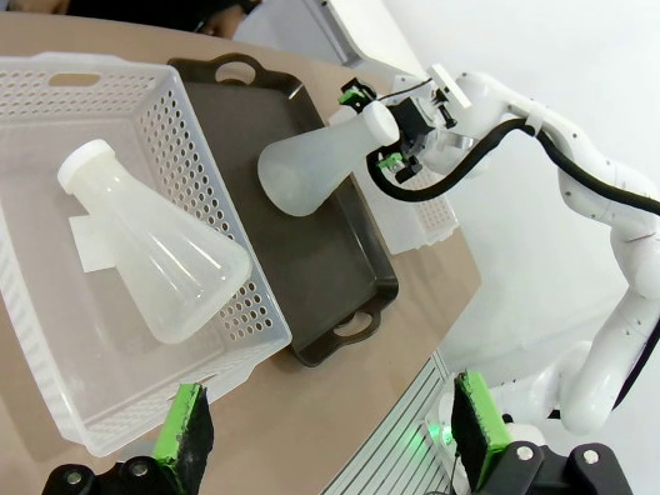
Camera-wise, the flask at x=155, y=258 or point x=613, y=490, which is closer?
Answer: Point x=613, y=490, by the look of it.
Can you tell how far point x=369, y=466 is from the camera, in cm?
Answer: I'd say 71.9 cm.
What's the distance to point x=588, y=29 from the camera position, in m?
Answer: 1.320 m from the camera.
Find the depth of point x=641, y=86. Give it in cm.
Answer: About 125.0 cm from the camera.
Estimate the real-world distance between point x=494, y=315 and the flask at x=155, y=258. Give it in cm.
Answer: Straight line: 156.1 cm.
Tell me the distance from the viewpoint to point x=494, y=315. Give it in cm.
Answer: Point x=494, y=315 sits about 166.1 cm away.
